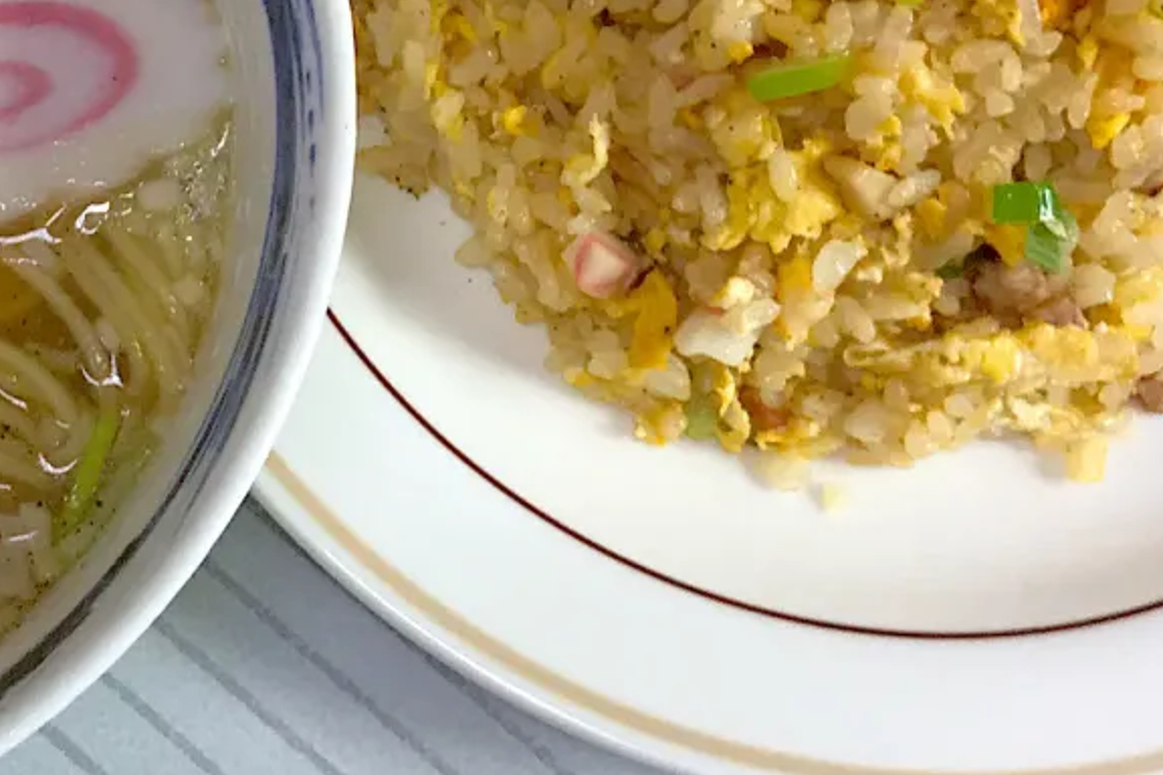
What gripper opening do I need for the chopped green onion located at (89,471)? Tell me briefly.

The chopped green onion located at (89,471): about 0.4 cm.

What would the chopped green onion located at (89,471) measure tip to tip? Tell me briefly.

Approximately 1.7 cm.

